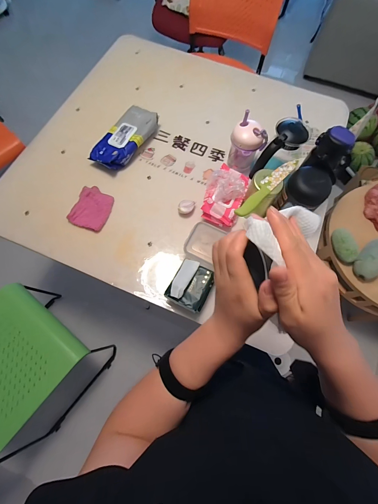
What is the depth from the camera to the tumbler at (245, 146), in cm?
74.8
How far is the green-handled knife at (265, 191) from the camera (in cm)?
63.3
